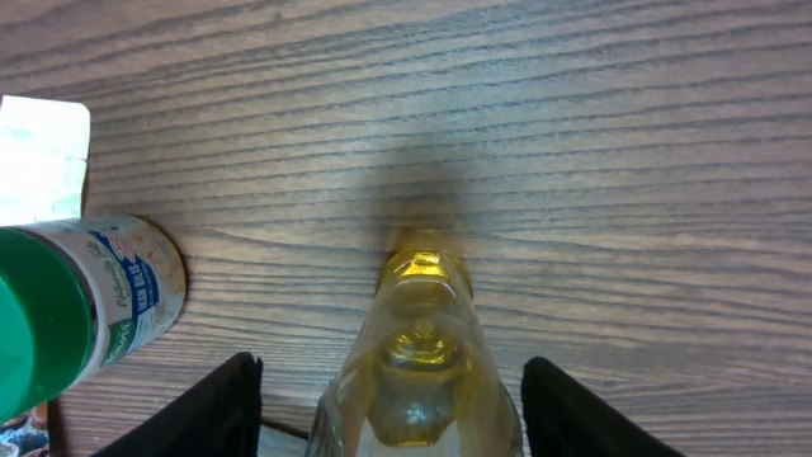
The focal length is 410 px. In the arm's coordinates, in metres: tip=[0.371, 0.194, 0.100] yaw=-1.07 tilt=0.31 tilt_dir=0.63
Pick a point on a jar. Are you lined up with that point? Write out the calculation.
Jar: at (91, 271)
Going straight down, the gripper lands at: (412, 272)
Gap right in the image ≈ -0.118 m
Gap up in the image ≈ 0.011 m
Image right, in the arm's axes = (cos(yaw), sin(yaw)) = (cos(-1.07), sin(-1.07)) = (0.480, -0.877)
Image up, in the arm's axes = (-sin(yaw), cos(yaw)) = (0.877, 0.480)
Move = gap right * image right + gap up * image up = -0.118 * (0.480, -0.877) + 0.011 * (0.877, 0.480) = (-0.047, 0.109) m
Target = tip + move = (0.371, 0.194) + (-0.047, 0.109) = (0.324, 0.303) m
Distance to move = sqrt((-0.047)^2 + 0.109^2) = 0.119 m
Lined up (within 0.02 m)? 0.119 >= 0.02, so no
